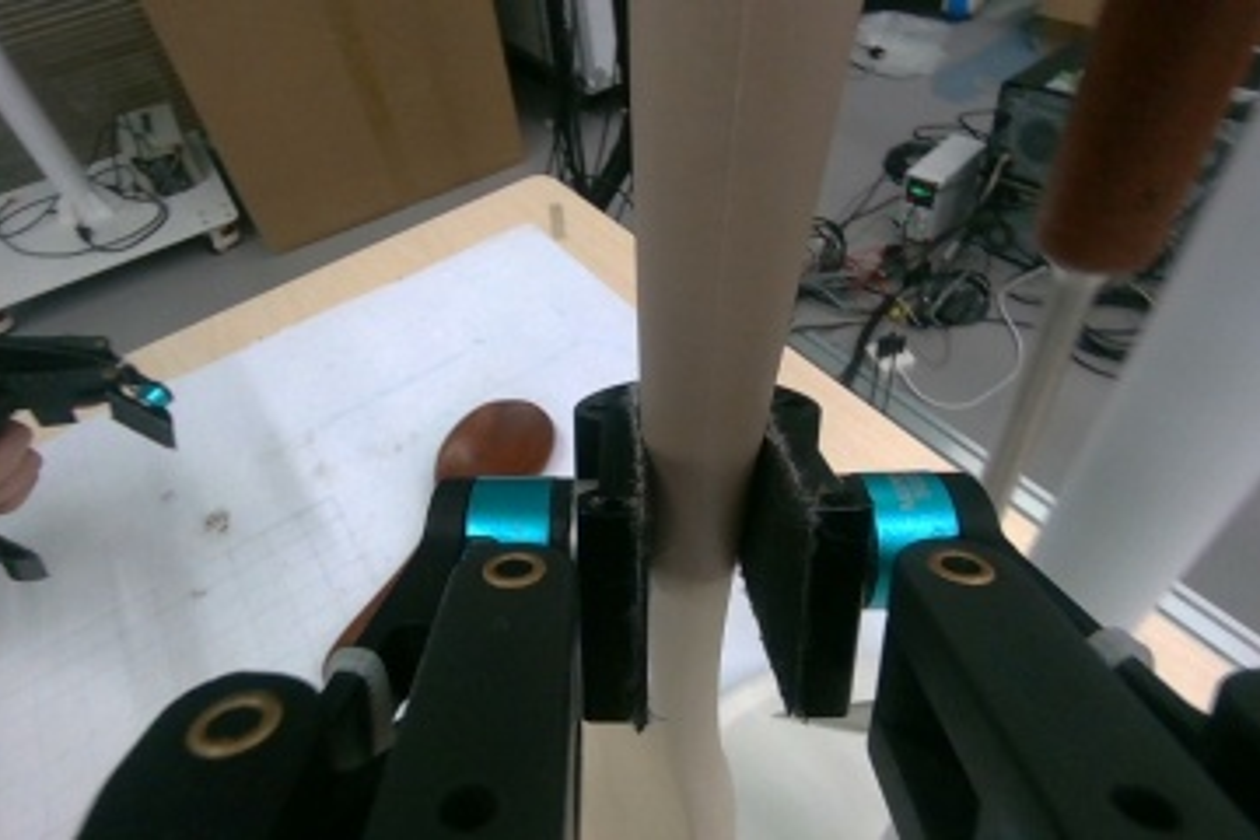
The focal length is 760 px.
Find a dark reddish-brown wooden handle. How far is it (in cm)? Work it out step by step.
Location: (1170, 47)
Opposite edges: (1080, 89), (1206, 151)
Apparent span = √((1206 - 1080)² + (151 - 89)²) = 140 px
Physical span ≈ 1.6 cm
Depth = focal length · physical span / apparent span = 760 · 1.6 / 140 = 8.7 cm
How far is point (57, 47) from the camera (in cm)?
207.2
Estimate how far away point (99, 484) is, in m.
0.543
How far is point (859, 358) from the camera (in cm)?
143.1
